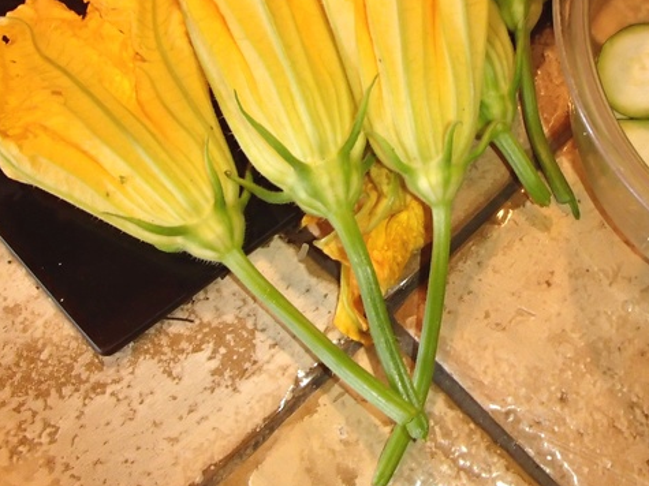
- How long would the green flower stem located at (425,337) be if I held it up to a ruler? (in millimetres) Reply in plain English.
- Based on the photo, the length of the green flower stem located at (425,337) is estimated at 93 mm.
